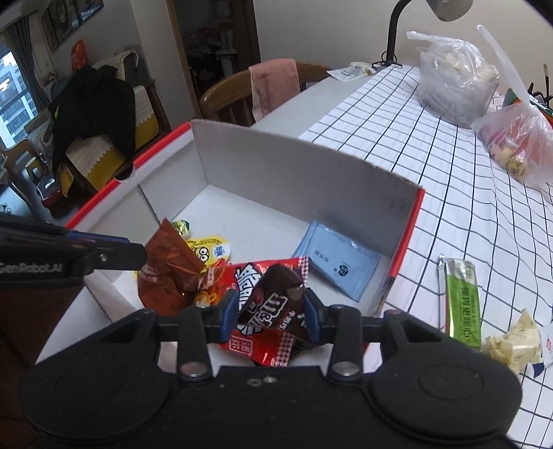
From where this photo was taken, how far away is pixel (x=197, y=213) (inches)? 13.6in
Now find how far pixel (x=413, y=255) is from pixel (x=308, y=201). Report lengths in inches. 5.6in
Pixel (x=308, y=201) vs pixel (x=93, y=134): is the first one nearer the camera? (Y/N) Y
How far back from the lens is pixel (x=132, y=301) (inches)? 10.5in
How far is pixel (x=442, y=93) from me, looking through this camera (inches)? 17.1in
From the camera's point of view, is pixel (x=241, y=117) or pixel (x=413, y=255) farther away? Pixel (x=241, y=117)
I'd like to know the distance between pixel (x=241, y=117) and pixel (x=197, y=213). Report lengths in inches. 20.4in
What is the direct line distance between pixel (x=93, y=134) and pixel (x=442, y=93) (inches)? 68.0in
